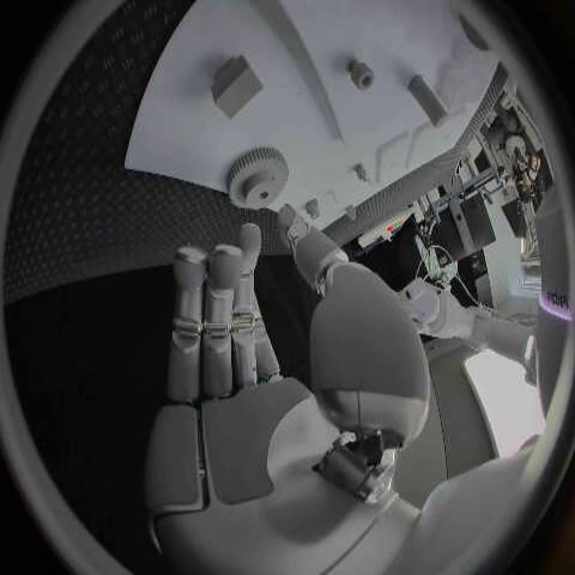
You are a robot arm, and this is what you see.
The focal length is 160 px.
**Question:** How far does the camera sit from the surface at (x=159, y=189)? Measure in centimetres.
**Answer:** Depth: 10.6 cm.

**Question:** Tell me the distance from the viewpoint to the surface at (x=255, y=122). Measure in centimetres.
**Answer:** Looks like 9.4 cm.

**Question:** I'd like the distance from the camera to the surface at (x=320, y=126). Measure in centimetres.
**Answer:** Maybe 11.5 cm.

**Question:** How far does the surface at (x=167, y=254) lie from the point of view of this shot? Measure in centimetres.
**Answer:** Close to 18.8 cm.

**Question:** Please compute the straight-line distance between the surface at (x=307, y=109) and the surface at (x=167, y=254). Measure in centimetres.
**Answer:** roughly 21.5 cm

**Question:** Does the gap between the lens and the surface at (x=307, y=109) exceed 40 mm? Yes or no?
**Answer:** Yes

